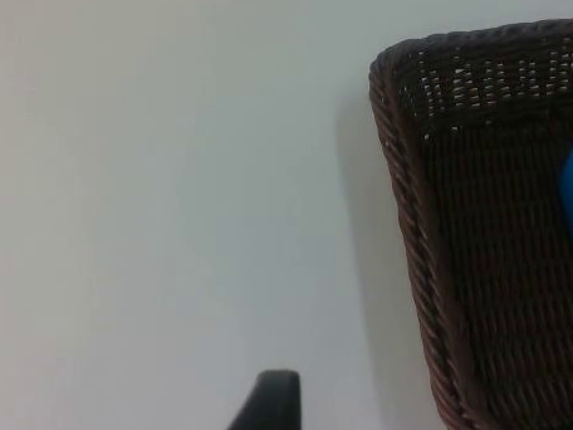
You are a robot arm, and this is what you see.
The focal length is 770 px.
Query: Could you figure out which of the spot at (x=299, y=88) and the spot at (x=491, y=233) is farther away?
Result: The farther one is the spot at (x=299, y=88).
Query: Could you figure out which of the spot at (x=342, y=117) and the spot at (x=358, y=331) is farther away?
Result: The farther one is the spot at (x=342, y=117).
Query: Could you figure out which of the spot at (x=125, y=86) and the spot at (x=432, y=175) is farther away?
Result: The farther one is the spot at (x=125, y=86).
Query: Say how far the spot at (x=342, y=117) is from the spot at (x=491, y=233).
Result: My estimate is 147 mm.
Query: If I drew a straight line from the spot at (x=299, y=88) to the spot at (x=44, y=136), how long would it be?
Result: About 188 mm, straight-line.
